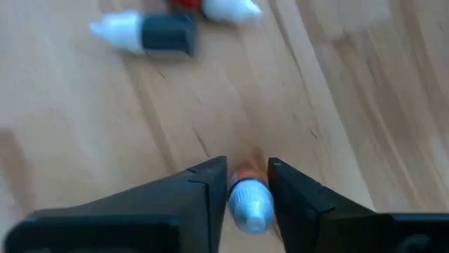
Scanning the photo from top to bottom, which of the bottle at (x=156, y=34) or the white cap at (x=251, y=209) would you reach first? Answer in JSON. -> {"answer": "the bottle"}
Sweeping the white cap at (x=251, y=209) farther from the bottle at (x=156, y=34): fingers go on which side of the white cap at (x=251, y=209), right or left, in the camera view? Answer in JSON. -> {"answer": "left"}
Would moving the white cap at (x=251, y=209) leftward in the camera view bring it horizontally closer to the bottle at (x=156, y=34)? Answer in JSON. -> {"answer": "yes"}
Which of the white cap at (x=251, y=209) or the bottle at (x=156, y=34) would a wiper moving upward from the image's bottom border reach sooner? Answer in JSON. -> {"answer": "the white cap"}
